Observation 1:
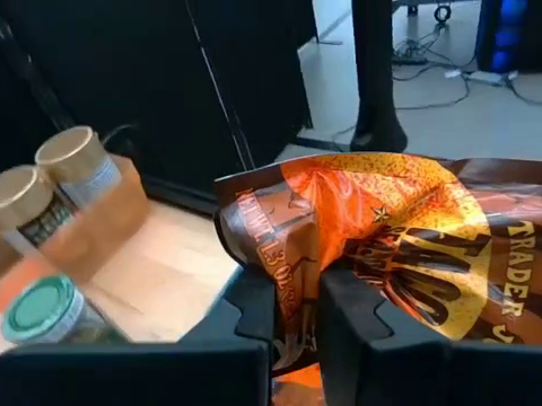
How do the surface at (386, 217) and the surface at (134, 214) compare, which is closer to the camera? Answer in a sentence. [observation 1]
The surface at (386, 217) is closest.
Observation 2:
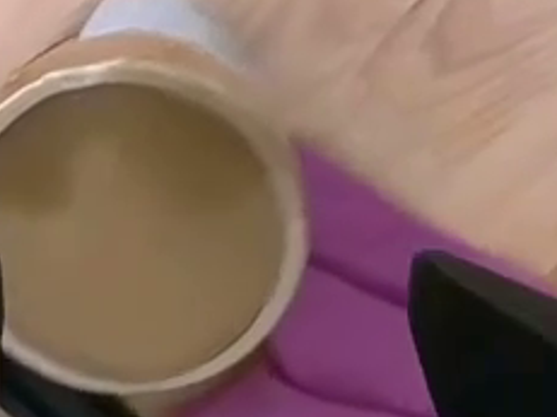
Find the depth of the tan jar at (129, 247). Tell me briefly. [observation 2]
Depth: 0.128 m.
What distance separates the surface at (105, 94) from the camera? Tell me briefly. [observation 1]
Estimated at 1.074 m.
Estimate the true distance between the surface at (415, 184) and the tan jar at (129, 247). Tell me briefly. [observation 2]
0.141 m or so.
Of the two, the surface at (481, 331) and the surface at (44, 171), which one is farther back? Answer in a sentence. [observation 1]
That would be the surface at (44, 171).
